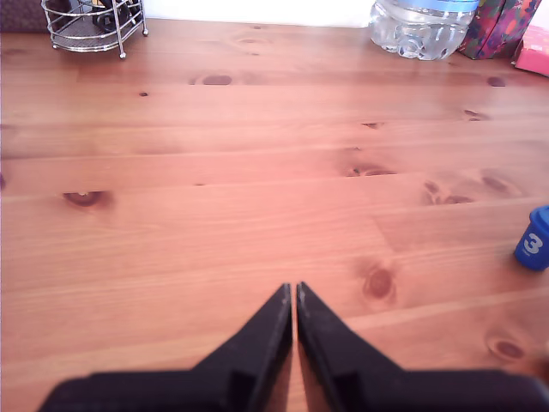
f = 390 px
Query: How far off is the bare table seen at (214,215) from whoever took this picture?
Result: About 298 mm.
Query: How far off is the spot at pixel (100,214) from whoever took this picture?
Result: About 285 mm.
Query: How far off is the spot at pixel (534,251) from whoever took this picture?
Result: About 283 mm.
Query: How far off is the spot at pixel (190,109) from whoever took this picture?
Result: About 411 mm.
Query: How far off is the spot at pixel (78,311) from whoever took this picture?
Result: About 226 mm.
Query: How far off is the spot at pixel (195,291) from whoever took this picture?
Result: About 245 mm.
